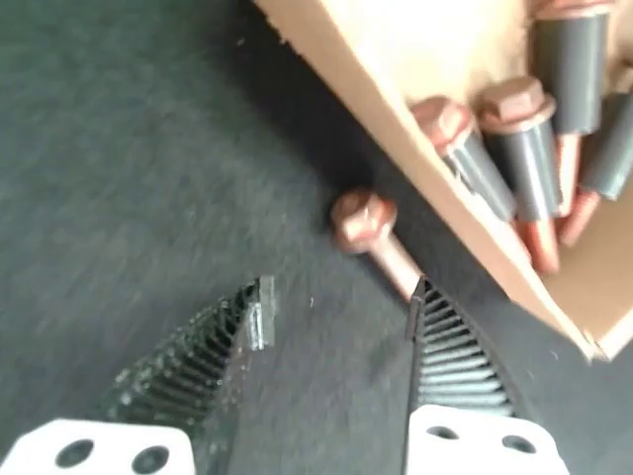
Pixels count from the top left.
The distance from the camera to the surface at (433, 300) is 114 mm.
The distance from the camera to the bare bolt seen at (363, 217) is 137 mm.
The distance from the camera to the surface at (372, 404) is 162 mm.
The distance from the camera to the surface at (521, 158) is 151 mm.
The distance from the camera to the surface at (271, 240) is 137 mm.
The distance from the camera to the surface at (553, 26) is 142 mm.
